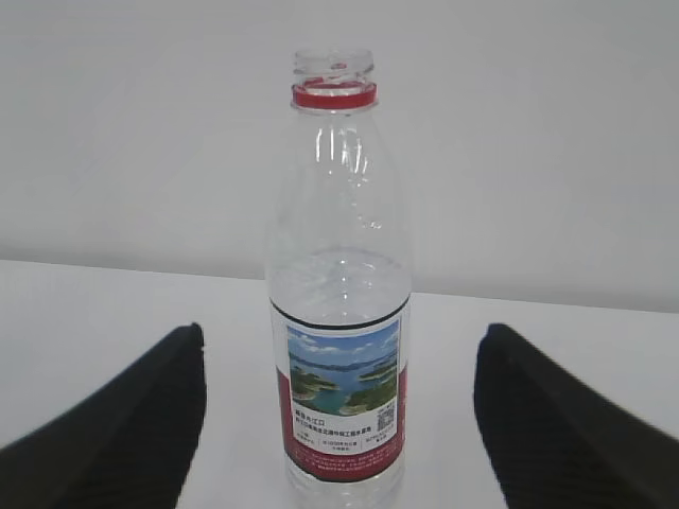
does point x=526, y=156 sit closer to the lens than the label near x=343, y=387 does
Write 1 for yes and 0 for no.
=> 0
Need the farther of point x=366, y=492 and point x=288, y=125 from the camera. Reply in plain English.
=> Between point x=288, y=125 and point x=366, y=492, the one that lies farther from the camera is point x=288, y=125.
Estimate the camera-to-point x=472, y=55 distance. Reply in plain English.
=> Point x=472, y=55 sits 0.376 meters from the camera.
